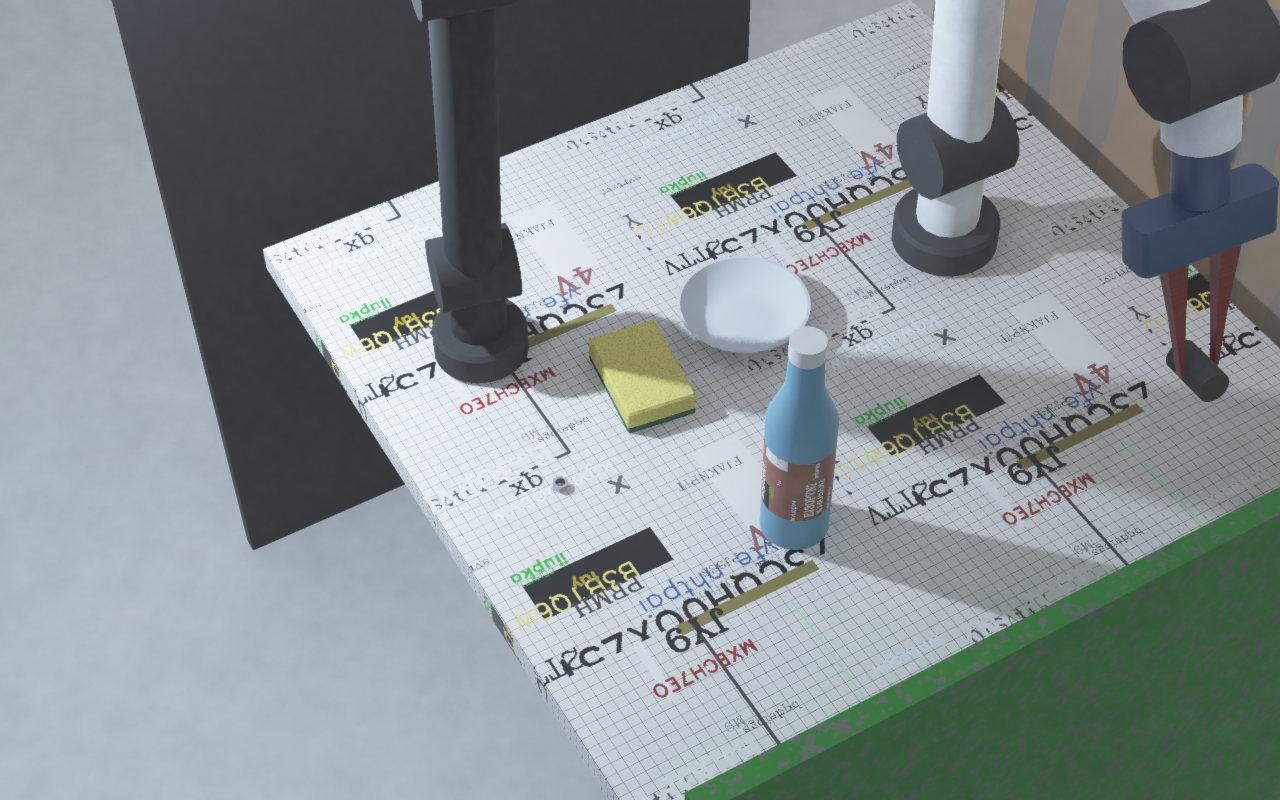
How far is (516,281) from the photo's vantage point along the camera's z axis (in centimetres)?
181.7

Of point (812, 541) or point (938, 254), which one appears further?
point (938, 254)

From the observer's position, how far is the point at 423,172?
2528mm

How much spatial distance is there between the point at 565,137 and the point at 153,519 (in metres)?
1.07

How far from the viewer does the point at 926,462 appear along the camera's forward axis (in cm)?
182.5

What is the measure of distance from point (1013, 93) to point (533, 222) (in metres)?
0.56

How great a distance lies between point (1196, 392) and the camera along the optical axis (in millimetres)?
1675

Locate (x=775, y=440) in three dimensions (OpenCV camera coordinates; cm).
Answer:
(10.9, 3.3, 166.9)

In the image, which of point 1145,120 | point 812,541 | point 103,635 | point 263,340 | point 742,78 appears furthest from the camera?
point 103,635

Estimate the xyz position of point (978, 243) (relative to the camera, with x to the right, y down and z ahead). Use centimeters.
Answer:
(32.0, -14.8, 195.4)

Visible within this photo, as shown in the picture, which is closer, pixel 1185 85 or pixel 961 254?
pixel 1185 85

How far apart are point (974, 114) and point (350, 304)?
0.61m

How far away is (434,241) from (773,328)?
1.092 feet

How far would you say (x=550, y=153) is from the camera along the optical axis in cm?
209.4

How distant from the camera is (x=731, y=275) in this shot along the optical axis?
1961 millimetres

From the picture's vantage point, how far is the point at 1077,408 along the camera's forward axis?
6.118 ft

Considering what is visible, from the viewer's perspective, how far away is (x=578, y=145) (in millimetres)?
2101
